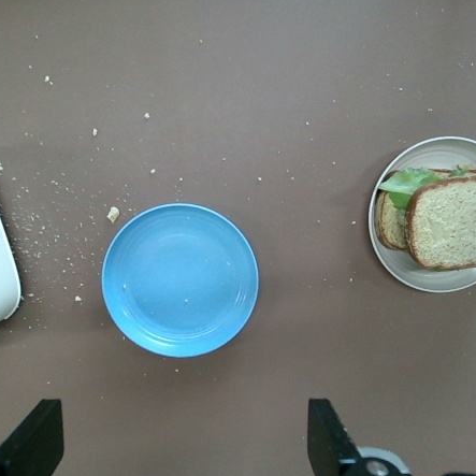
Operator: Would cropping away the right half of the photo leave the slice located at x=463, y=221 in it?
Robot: No
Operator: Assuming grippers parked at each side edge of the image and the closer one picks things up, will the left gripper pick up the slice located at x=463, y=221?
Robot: No
